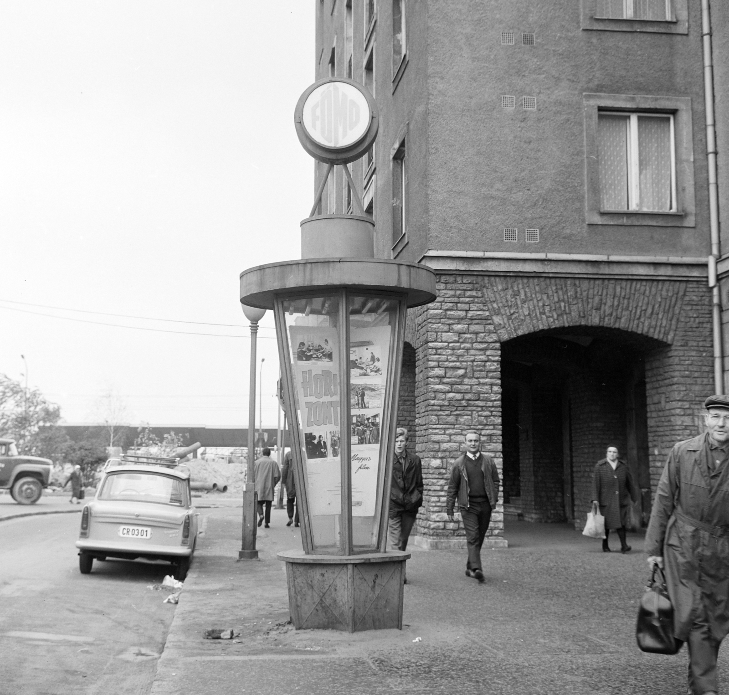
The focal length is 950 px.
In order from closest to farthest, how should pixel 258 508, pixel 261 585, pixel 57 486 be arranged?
pixel 261 585
pixel 258 508
pixel 57 486

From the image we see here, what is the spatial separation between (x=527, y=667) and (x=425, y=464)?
9.07m

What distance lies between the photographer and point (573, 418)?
65.5ft

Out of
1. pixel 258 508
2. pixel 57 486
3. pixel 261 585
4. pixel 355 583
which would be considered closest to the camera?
pixel 355 583

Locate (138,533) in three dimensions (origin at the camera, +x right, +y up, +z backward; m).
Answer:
(-2.98, -2.45, -12.56)

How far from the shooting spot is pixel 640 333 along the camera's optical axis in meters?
16.0

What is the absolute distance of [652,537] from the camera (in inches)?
231

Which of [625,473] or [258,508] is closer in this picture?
[625,473]

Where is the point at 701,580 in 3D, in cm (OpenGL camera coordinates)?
(199, -137, -561)

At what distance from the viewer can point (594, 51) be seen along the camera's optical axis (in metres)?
16.5

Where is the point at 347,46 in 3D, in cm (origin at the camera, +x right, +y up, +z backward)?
(-51, 897, -2841)

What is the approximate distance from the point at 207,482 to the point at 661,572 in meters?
56.9

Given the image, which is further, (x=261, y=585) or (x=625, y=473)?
(x=625, y=473)

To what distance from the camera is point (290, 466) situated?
20828 mm

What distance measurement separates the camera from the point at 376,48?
21906 mm

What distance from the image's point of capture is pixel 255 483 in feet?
52.7

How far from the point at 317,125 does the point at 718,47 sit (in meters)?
10.5

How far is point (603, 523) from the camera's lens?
1488 centimetres

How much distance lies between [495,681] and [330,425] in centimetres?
283

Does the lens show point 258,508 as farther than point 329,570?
Yes

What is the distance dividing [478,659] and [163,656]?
229 centimetres

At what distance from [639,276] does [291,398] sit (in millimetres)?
9521

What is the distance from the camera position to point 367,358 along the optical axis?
27.5ft
